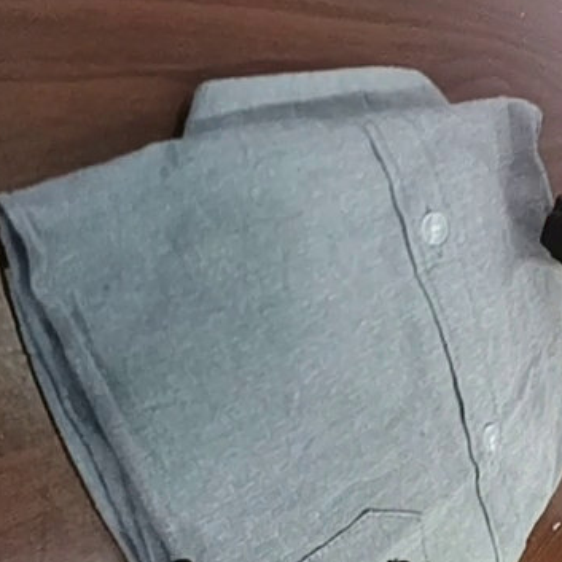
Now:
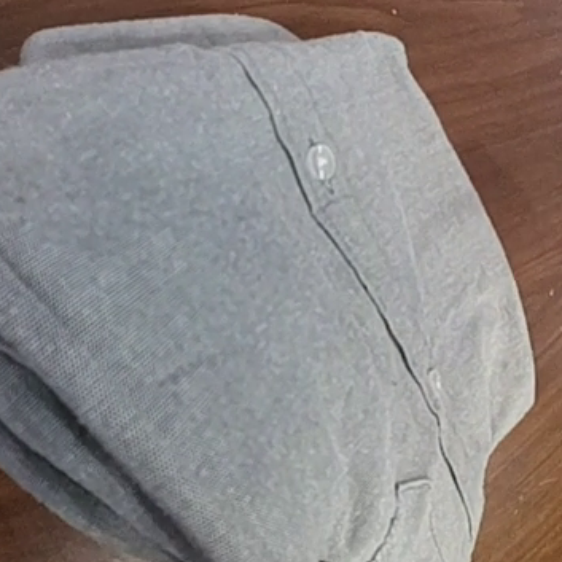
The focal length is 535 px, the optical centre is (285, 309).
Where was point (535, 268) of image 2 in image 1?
hidden
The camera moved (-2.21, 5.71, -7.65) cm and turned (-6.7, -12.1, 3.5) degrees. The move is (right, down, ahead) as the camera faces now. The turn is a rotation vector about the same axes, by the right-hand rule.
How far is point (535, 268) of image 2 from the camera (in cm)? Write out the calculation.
Same point in image 1: hidden, so can't triangulate
Estimated depth ≈ 30.0 cm
